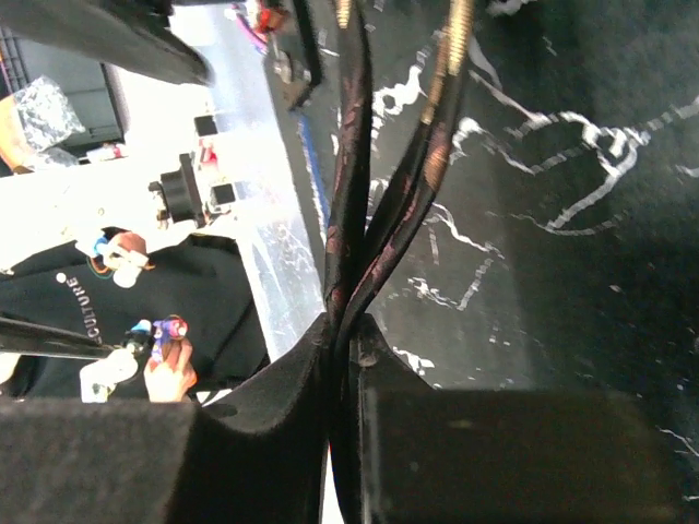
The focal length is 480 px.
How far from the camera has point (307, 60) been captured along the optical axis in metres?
0.285

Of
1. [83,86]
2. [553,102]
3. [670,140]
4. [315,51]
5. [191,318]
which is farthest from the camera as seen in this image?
[83,86]

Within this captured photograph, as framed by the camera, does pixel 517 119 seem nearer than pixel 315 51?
Yes

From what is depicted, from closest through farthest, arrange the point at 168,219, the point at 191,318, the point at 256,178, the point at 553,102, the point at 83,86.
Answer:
1. the point at 553,102
2. the point at 256,178
3. the point at 168,219
4. the point at 191,318
5. the point at 83,86

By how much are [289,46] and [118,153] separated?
2.081m

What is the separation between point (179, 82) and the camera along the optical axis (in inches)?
6.36

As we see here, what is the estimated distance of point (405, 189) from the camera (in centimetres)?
12.4

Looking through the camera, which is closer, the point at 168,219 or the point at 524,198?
the point at 524,198

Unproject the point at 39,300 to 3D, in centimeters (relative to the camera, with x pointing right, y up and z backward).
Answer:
(-68.7, -8.6, -106.9)

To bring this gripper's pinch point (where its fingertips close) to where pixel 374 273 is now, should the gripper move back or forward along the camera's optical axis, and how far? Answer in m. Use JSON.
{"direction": "back", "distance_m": 0.025}

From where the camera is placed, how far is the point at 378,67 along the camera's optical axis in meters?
0.212

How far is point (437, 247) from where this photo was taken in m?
0.205

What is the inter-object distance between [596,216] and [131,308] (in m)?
1.118

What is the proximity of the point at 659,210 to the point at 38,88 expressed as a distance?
224.4 centimetres

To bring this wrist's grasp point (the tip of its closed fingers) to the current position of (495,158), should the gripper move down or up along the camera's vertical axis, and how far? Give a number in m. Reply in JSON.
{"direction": "up", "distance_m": 0.053}

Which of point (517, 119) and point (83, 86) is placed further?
point (83, 86)

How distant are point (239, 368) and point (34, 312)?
0.462 m

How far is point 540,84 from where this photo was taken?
130 mm

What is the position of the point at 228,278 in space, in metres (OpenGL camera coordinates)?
(-0.282, -0.040, -1.121)

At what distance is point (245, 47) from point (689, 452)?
1.424ft

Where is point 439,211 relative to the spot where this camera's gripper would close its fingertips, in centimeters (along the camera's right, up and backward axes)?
(4.0, 4.0, -4.7)

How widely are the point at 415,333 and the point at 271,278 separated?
0.393 metres

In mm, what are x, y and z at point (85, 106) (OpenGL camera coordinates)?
(-1060, 626, -1938)

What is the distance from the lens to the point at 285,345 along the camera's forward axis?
653mm

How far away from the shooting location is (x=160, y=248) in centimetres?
115.1

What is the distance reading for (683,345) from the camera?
110 mm

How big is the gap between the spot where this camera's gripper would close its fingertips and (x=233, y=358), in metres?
1.008
